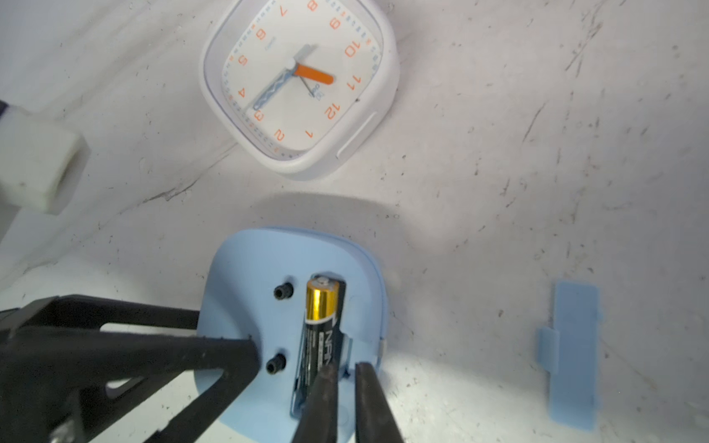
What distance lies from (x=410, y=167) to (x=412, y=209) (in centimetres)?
2.2

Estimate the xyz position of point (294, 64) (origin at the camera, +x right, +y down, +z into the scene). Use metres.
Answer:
(-0.031, -0.074, 0.141)

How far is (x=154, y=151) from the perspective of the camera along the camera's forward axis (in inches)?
8.40

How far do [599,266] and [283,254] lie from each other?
0.143 m

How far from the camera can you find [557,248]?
0.447ft

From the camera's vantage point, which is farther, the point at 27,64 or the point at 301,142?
the point at 27,64

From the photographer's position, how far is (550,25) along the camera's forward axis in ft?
0.482

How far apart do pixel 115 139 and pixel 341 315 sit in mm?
245

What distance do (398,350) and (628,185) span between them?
0.128 metres

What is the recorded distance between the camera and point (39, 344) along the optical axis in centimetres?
8.1

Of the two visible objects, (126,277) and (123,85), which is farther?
(123,85)

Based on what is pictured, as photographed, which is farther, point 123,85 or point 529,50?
point 123,85

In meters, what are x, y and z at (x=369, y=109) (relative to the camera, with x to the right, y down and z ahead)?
(0.007, -0.050, 0.135)

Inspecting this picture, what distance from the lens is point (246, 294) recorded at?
0.135 metres

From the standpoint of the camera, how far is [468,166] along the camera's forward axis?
0.493ft

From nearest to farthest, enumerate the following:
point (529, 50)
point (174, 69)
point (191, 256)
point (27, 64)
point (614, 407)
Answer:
point (614, 407) < point (529, 50) < point (191, 256) < point (174, 69) < point (27, 64)

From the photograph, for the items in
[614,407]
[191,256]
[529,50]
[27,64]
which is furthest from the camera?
[27,64]

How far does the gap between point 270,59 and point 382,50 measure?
6.3cm

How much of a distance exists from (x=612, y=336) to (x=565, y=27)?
13.8cm

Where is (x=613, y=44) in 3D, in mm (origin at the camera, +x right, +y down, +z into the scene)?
(123, -79, 139)

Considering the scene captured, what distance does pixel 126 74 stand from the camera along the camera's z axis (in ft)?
0.762

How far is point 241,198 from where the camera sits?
0.187 m

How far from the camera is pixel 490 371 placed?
13.9 centimetres
